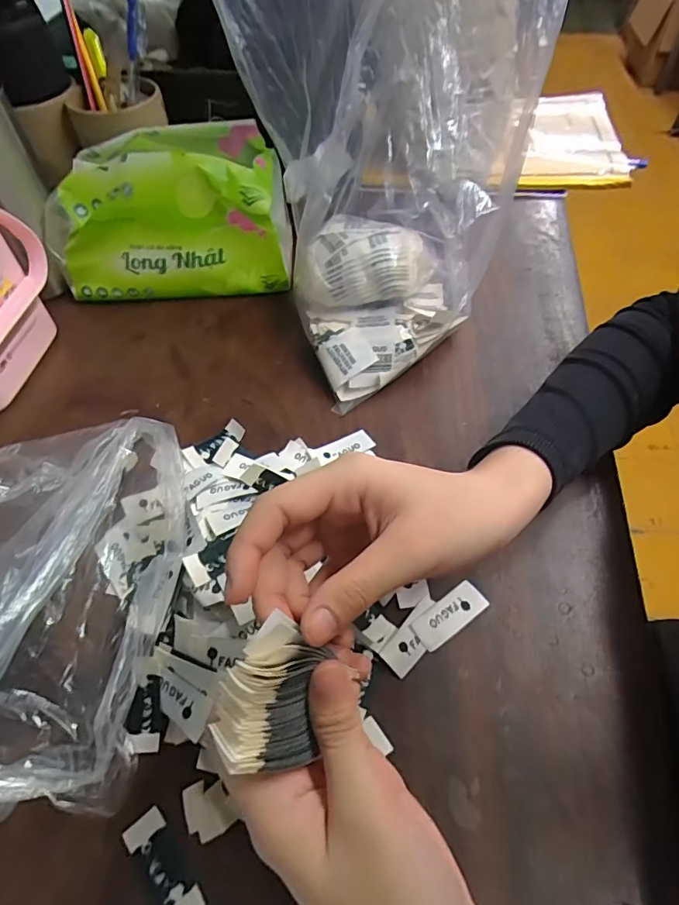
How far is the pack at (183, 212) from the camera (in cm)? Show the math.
Endpoints: (43, 226), (291, 226)
Physical size: about 21.7 cm
Apparent size = 291 - 43 = 248 px
Focal length: about 500 px
Depth = focal length * physical size / apparent size = 500 * 21.7 / 248 = 43.8 cm
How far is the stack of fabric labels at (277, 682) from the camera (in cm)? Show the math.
Endpoints: (274, 611), (274, 773)
Physical size: about 6.1 cm
Apparent size = 773 - 611 = 162 px
Depth = focal length * physical size / apparent size = 500 * 6.1 / 162 = 18.8 cm
